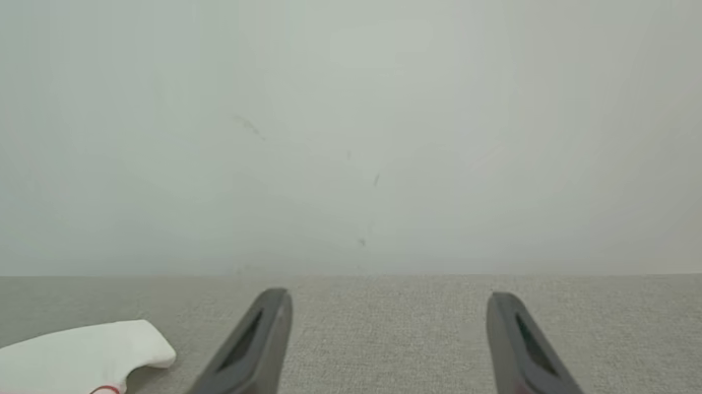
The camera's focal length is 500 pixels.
Identify the one closer to the camera: the point at (91, 370) or the point at (107, 187). -> point at (91, 370)
Where along the depth axis is the point at (145, 187), counting from the camera in inches? Just the number. -> 28.5
Would you say the point at (471, 16) lies more than 40 in from where the camera is? -> no
how much farther is the point at (436, 209) compared to the point at (624, 91)
Give it in inches. Just the number. -> 4.1
Find the distance between the point at (528, 180) and the point at (624, 91). Give it in inches. Just the number. -> 5.8
distance from camera to the point at (528, 180) in inches? Just the number. -> 24.4
